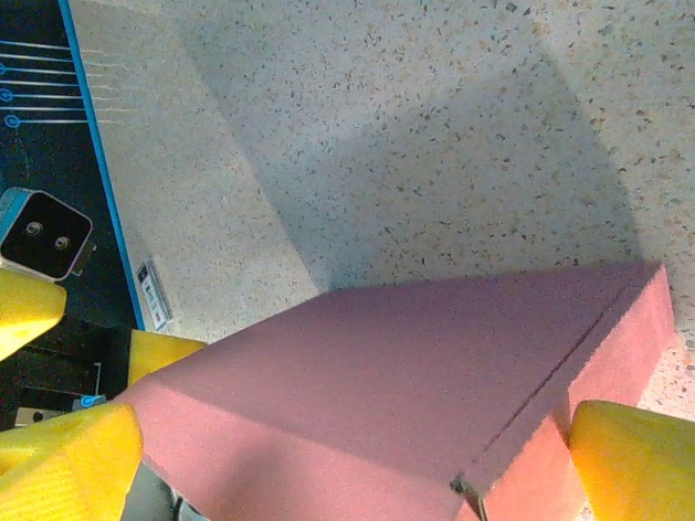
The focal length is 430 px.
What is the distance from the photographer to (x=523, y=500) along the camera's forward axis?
3.09 inches

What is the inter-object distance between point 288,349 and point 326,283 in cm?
13.0

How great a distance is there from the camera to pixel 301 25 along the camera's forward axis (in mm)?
271

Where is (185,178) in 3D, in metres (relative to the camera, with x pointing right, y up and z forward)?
(-0.166, 0.084, 0.441)

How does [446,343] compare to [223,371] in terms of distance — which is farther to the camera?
[223,371]

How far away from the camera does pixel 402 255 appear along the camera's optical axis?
0.249m

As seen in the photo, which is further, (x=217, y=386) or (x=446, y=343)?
(x=217, y=386)

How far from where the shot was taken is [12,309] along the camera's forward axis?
0.154m

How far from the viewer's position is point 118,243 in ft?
2.283

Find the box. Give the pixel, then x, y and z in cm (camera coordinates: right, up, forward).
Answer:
(401, 370), at (1.6, -3.2, 12.4)

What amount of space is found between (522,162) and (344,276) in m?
0.140

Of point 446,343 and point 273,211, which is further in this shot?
point 273,211

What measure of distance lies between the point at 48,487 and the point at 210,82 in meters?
0.359

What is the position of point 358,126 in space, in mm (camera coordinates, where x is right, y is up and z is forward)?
(6, 79, 254)

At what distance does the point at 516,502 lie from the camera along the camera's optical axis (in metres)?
0.078

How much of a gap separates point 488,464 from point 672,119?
0.141 metres

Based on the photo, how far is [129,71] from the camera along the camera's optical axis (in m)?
0.490

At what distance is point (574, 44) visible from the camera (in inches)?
6.48
